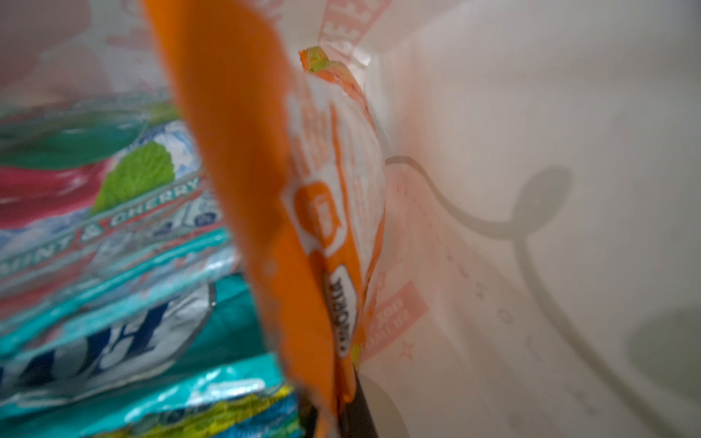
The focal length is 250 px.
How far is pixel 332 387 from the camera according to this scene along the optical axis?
0.076 metres

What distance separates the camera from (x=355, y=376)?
0.083 m

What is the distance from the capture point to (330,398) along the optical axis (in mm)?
73

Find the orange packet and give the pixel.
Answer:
(243, 171)

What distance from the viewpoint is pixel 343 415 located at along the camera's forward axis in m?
0.072
